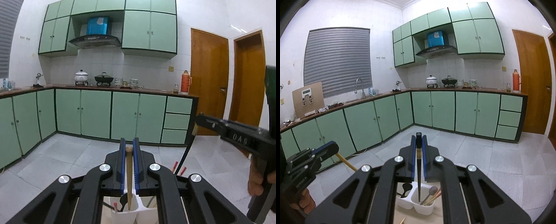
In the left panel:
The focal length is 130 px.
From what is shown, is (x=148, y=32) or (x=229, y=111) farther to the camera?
(x=229, y=111)

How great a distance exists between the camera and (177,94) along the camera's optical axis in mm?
1745

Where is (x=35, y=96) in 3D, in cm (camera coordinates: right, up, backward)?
(-130.9, 19.3, -132.1)

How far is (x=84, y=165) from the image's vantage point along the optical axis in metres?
1.297

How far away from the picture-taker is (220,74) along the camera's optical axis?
2183 millimetres

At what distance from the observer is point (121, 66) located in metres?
2.195

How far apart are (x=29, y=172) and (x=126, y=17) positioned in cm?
233.8

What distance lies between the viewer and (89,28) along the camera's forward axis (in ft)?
5.763

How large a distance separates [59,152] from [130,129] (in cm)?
102.4

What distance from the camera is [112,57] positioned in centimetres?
216.1

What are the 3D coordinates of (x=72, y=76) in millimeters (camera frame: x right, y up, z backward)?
(-1230, 671, -2239)

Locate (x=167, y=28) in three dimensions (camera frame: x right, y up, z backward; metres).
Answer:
(0.453, 1.198, -1.613)

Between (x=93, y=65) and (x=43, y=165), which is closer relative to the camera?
(x=43, y=165)

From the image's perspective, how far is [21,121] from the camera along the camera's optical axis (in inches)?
41.69

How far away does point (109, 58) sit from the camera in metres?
2.165

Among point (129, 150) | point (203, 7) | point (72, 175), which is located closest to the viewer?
point (129, 150)

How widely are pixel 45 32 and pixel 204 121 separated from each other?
2667 millimetres

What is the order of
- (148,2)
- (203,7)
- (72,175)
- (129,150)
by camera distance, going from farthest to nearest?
(203,7)
(148,2)
(72,175)
(129,150)

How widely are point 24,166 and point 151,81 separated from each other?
2.260m

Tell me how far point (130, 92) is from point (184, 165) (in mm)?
1181

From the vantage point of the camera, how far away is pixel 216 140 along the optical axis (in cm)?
223.7

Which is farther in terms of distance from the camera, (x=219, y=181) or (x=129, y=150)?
(x=219, y=181)

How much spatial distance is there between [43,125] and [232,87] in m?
3.392
